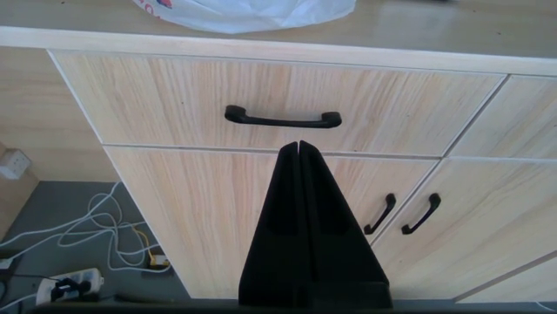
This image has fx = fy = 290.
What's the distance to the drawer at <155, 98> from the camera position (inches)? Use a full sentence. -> The z-distance from the camera to the drawer at <155, 98> is 10.5 in.
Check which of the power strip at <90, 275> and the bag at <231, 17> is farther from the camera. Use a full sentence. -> Ranking the power strip at <90, 275> and the bag at <231, 17> by depth, the farther comes out as the power strip.
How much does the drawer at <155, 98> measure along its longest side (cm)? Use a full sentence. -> The longest side of the drawer at <155, 98> is approximately 38.1 cm.
